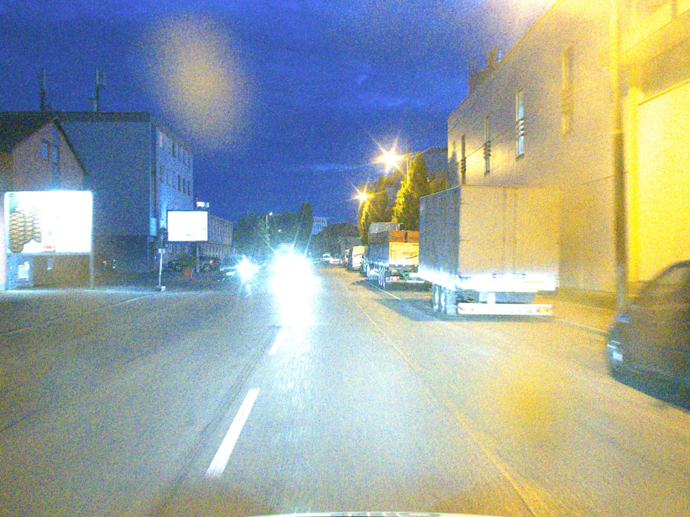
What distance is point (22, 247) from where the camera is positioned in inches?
1219

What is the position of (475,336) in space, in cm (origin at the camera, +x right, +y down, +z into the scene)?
(253, 144, 1348)

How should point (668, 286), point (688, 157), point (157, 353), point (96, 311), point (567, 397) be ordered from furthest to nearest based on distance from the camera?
point (96, 311) > point (688, 157) > point (157, 353) > point (668, 286) > point (567, 397)

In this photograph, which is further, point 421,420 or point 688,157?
point 688,157

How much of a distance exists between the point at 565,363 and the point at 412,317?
7.90 meters

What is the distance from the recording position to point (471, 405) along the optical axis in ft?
23.7

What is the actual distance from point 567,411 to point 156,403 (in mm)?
4259

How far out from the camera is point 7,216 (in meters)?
33.0

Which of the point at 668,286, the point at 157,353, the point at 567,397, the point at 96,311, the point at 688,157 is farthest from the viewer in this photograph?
the point at 96,311

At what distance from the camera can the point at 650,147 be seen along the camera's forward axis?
20.8 meters

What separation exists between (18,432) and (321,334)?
8.03m

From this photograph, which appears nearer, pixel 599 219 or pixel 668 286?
pixel 668 286

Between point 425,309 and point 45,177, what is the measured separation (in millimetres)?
36071

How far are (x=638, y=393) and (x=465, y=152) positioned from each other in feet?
131

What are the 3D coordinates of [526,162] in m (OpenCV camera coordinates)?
(8.68, -4.40, 33.26)

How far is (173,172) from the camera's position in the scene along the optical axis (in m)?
69.9

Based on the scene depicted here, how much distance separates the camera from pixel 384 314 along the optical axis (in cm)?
1872

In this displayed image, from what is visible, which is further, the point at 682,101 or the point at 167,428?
the point at 682,101

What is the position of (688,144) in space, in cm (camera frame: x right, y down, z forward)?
(923, -292, 1869)

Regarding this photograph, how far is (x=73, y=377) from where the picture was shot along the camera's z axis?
9.38 meters

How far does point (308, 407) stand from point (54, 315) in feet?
50.5

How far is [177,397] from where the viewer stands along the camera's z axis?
7595 millimetres

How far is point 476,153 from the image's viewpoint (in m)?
43.6
